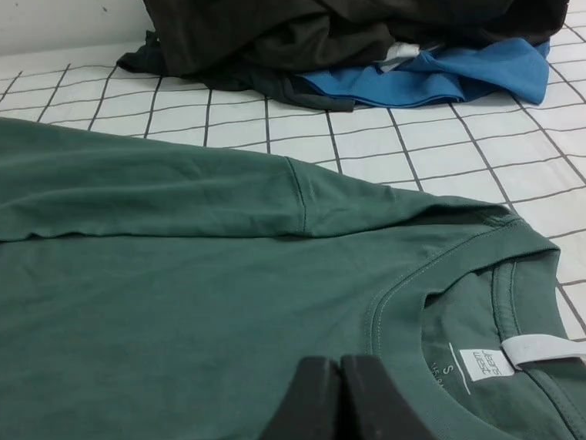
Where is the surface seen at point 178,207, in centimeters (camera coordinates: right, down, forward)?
(-7.3, -0.8, 44.7)

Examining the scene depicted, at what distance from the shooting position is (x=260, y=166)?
1.508 ft

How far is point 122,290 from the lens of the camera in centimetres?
39.5

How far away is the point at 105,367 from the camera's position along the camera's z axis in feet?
1.131

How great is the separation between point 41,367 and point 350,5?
0.371 m

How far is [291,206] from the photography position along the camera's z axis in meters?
0.430

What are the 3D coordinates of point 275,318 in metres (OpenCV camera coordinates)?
(-0.009, 0.051, 0.361)

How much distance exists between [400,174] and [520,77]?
145mm

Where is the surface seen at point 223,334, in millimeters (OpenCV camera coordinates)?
(-35, 58, 355)

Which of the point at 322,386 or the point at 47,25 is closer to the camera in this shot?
the point at 322,386

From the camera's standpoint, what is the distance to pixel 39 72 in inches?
27.57

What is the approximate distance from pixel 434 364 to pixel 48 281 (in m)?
0.226

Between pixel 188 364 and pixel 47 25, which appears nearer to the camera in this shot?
pixel 188 364

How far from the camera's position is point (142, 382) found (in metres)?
0.334

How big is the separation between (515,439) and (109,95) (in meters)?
0.482

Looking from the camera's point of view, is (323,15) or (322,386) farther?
(323,15)

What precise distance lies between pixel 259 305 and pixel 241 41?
29.4cm

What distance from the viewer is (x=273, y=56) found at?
576 mm

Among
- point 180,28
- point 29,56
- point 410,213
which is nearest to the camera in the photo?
point 410,213

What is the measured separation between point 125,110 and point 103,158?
13.2 centimetres

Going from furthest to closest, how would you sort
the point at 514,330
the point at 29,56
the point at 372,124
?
the point at 29,56 > the point at 372,124 > the point at 514,330

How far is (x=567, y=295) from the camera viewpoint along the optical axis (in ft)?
1.159

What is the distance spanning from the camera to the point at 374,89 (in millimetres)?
564
